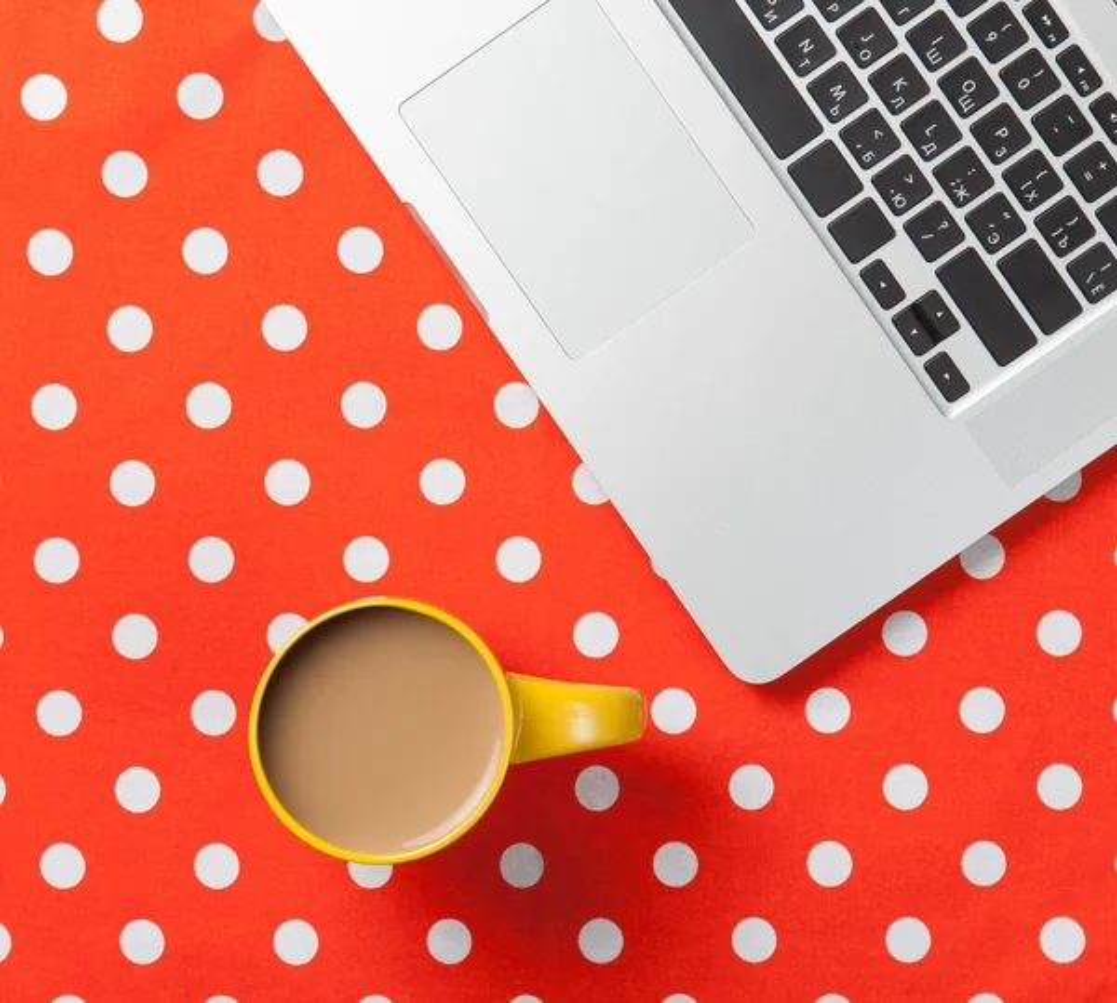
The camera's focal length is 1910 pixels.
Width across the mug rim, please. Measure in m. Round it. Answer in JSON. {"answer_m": 0.08}
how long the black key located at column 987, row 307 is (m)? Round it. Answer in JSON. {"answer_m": 0.04}
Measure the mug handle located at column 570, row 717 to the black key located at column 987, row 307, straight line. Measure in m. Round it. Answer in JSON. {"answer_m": 0.19}
